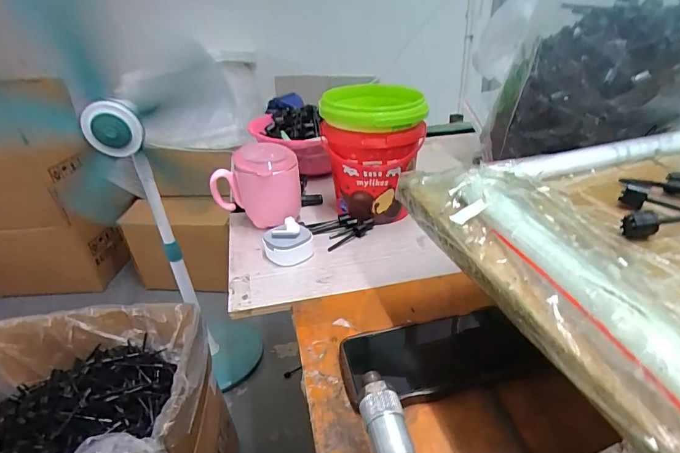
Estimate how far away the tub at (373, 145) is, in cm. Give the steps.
Endpoints: (377, 83), (377, 225)
Real size ≈ 19.3 cm
Size in pixels = 225 - 83 = 142 px
Focal length ≈ 410 px
Distance = focal length · real size / size in pixels = 410 · 19.3 / 142 = 55.7 cm
